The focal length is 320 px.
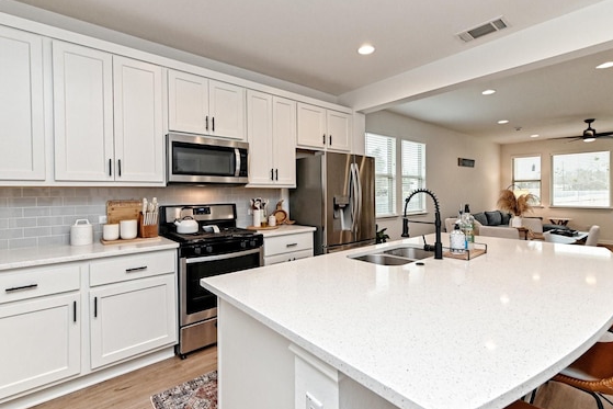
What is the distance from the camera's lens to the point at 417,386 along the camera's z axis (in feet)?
2.26

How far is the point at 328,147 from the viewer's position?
3.83 m

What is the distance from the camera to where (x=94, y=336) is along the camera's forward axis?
2.20 m

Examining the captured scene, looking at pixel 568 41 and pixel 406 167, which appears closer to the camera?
pixel 568 41

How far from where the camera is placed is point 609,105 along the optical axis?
196 inches

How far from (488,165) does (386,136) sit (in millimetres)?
4712

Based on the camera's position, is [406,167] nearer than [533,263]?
No

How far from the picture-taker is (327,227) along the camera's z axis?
346 cm

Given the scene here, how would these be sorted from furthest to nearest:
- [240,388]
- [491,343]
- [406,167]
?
[406,167], [240,388], [491,343]

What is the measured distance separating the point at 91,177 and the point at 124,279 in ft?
2.56

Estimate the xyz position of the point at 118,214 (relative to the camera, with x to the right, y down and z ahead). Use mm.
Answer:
(-1575, 79, 2735)

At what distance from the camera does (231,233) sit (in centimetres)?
295

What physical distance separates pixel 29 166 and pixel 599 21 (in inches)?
160

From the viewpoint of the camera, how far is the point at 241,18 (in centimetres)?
242

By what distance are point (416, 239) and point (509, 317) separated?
61.9 inches

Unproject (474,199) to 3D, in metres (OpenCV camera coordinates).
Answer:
(4.19, -0.15, 7.81)

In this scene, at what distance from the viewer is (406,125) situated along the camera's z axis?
568 cm

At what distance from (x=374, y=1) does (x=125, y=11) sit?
183 cm

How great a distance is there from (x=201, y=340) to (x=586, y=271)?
8.63ft

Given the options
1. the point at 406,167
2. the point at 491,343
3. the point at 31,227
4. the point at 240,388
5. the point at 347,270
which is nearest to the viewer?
the point at 491,343

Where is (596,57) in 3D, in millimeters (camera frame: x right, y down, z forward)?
(3007, -1528, 3166)

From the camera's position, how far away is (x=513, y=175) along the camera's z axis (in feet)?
29.3

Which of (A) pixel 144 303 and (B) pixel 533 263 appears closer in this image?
(B) pixel 533 263
